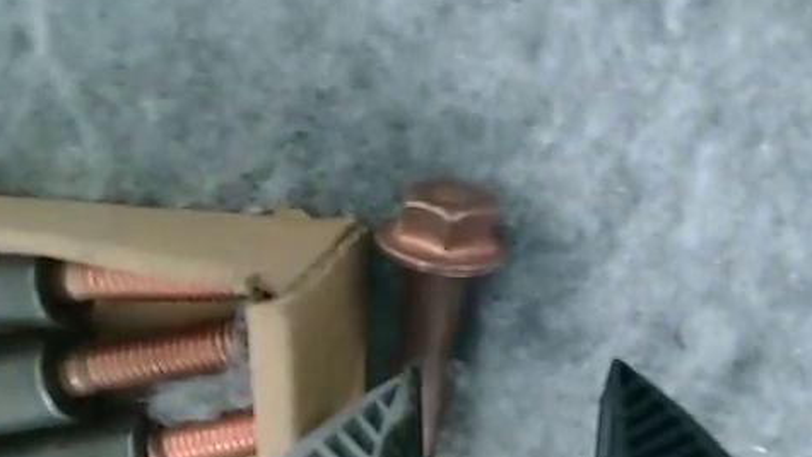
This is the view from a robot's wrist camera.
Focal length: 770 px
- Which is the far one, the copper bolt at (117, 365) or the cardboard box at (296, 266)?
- I think the copper bolt.
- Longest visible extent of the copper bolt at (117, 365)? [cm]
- About 3.0 centimeters, I think.
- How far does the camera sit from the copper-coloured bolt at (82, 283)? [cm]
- The copper-coloured bolt at (82, 283) sits about 12.8 centimeters away.
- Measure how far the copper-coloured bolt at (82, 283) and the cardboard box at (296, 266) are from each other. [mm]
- I get 44 millimeters.
